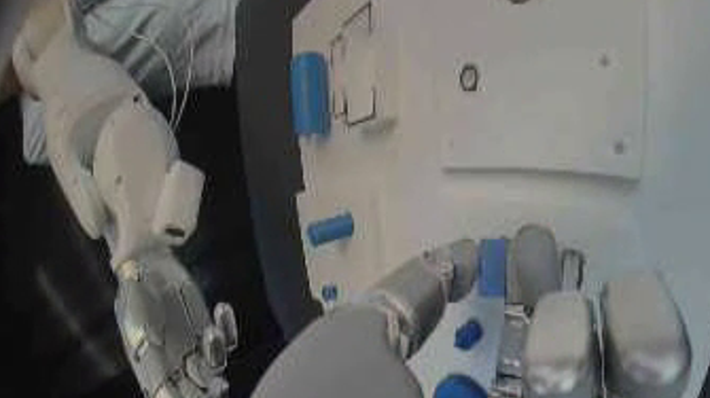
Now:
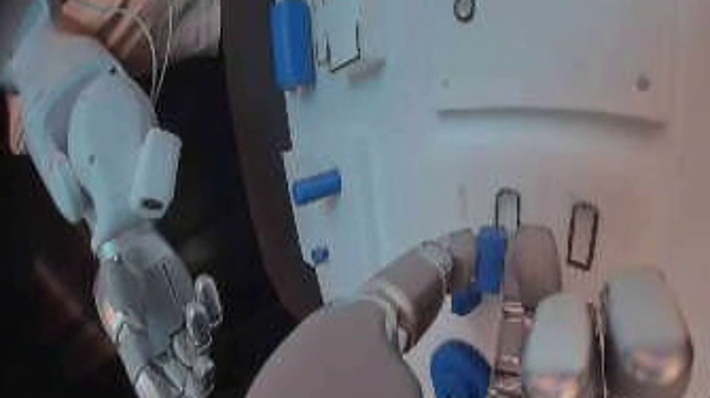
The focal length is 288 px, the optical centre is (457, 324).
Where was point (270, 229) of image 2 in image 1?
[278, 266]
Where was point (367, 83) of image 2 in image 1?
[379, 138]
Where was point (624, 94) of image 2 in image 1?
[603, 156]
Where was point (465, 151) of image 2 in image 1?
[467, 205]
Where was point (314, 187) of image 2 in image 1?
[329, 229]
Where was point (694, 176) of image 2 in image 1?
[664, 224]
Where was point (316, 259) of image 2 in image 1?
[326, 296]
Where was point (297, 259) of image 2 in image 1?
[306, 296]
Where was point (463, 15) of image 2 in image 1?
[467, 86]
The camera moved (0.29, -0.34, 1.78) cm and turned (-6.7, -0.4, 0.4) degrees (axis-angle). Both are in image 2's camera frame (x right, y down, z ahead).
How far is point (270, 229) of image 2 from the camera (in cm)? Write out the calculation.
Same point in image 1: (278, 266)
Lens distortion: too large to triangulate
Depth ≈ 35.4 cm
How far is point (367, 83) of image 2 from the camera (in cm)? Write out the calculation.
Same point in image 1: (379, 138)
Lens distortion: too large to triangulate
Depth ≈ 15.5 cm
